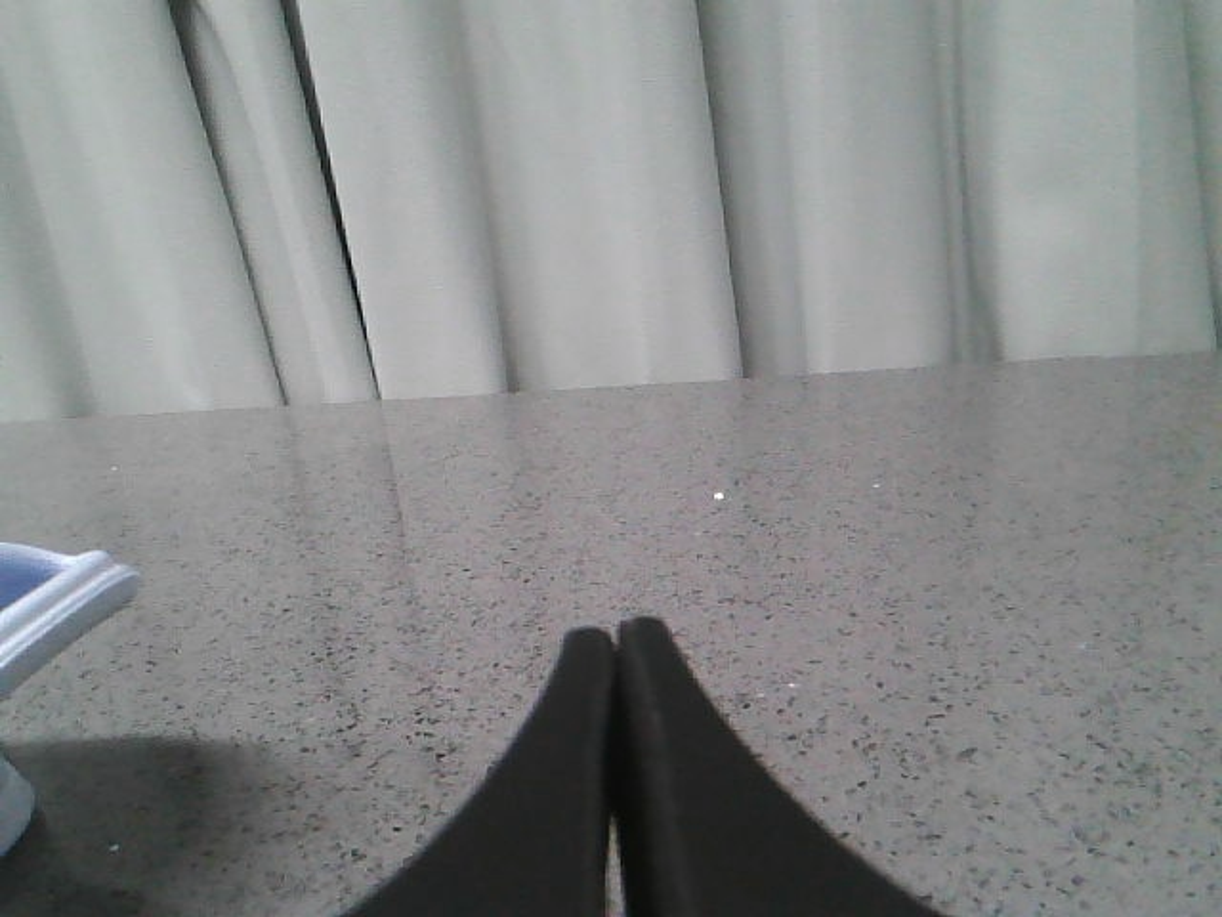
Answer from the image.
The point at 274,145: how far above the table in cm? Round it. 18 cm
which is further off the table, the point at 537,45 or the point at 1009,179 the point at 537,45
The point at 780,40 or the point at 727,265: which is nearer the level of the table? the point at 727,265
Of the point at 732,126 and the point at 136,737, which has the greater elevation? the point at 732,126
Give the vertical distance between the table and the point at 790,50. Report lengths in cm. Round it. 20 cm
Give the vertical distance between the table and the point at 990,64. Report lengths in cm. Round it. 18 cm
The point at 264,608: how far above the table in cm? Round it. 0 cm
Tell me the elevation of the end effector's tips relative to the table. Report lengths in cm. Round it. 10 cm
